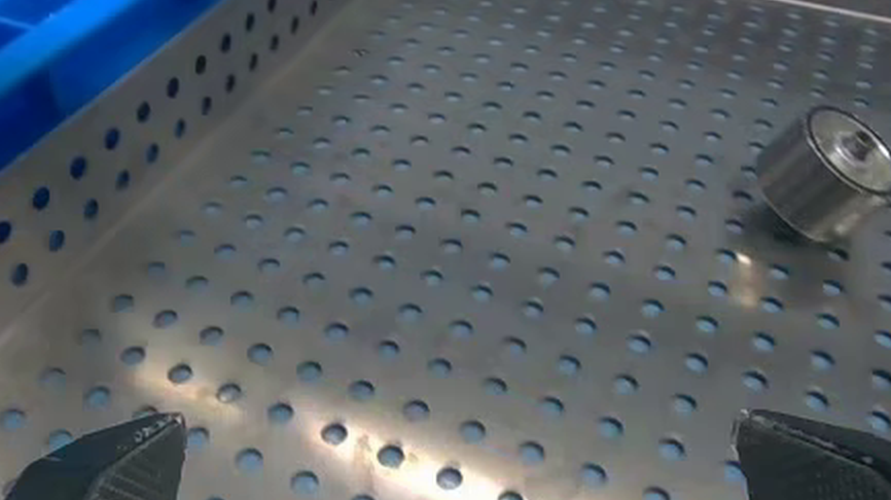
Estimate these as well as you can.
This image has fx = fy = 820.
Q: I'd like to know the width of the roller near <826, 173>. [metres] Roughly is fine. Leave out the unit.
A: 0.04
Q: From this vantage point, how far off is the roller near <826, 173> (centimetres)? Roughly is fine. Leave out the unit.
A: 26
